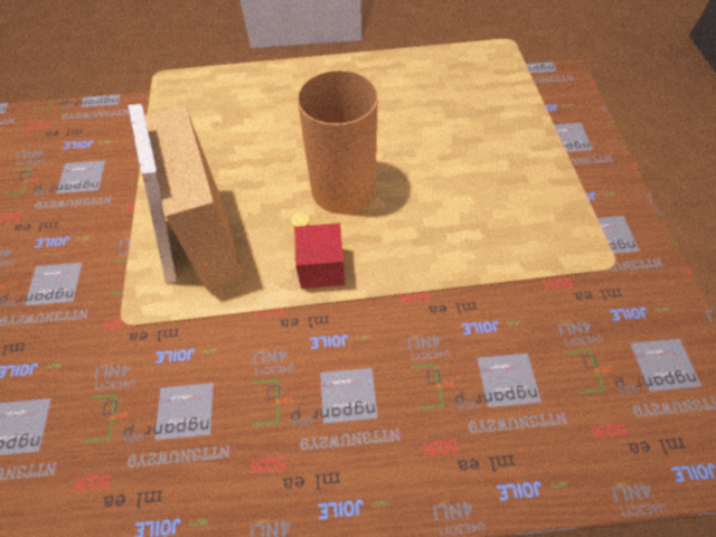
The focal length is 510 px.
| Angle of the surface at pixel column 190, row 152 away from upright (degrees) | 89 |
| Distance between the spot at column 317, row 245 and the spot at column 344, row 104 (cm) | 16.6 |
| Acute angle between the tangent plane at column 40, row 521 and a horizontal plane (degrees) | 0 |
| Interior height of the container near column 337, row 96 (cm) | 13.6 |
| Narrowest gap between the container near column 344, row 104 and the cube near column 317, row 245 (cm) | 4.8 |
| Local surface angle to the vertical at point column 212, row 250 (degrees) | 0 |
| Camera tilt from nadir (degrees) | 32 |
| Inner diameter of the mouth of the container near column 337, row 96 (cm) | 7.9 |
